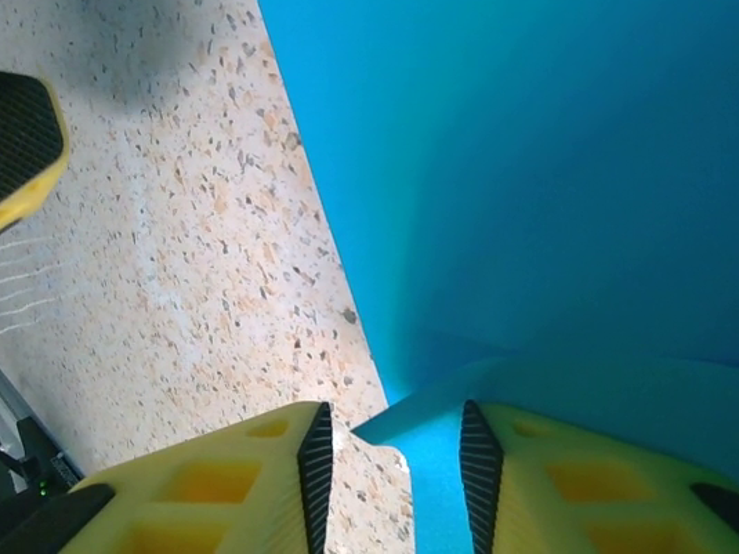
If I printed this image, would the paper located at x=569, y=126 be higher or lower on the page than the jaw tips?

higher

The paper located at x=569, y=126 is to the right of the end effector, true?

yep

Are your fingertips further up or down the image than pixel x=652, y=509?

up

